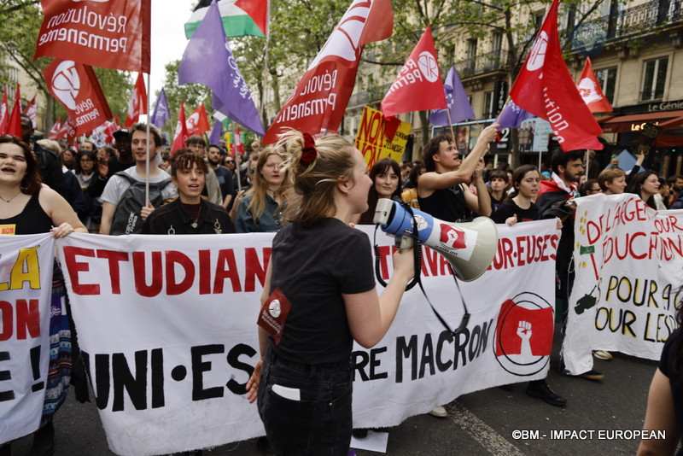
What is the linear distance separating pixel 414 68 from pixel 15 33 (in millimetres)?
25065

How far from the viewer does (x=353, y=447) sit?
2893mm

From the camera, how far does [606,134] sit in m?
20.3

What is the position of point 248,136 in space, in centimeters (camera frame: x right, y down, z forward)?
(-678, -666, 3409)

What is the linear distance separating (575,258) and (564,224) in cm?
34

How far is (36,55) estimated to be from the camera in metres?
3.24

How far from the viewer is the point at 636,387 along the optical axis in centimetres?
394

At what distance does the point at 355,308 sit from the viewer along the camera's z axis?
4.90 ft

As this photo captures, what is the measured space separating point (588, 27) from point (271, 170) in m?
16.6

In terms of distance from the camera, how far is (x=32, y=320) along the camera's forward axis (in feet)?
8.23

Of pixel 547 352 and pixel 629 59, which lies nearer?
pixel 547 352

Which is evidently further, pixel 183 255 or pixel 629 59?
pixel 629 59

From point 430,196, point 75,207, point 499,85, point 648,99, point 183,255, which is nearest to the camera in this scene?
point 183,255

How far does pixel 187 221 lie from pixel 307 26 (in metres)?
16.2

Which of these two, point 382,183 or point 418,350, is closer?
point 418,350

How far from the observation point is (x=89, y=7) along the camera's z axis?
3293mm

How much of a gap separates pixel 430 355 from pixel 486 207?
1.43 metres

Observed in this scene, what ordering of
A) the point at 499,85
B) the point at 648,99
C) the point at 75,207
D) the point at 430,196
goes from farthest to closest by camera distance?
the point at 499,85
the point at 648,99
the point at 75,207
the point at 430,196

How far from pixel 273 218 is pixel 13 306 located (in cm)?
163

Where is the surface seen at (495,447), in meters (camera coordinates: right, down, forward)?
(0.96, 1.37, 2.92)

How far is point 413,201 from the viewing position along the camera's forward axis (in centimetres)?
386

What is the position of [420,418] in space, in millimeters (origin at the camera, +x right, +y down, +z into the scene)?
(556, 1343, 3307)

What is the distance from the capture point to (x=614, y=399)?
3.69 m
